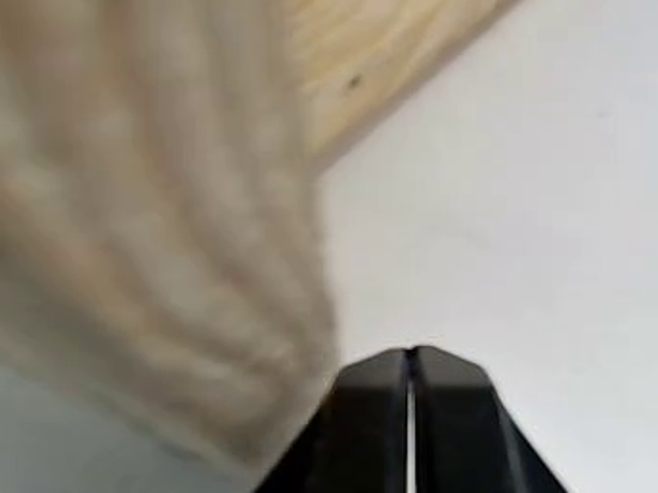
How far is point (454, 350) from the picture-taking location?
111 mm

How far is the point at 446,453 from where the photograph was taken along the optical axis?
0.062m

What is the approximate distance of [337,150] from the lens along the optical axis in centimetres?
15.0

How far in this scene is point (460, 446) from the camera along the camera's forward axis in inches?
2.50

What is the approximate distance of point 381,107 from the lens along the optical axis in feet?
0.521

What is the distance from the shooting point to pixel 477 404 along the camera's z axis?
0.070 metres

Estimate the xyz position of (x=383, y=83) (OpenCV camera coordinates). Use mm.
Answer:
(14, -40, 155)

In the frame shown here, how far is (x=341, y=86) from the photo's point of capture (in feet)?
0.473

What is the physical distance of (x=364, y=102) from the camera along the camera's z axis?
0.152 metres

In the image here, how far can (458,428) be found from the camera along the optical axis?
6.6 centimetres
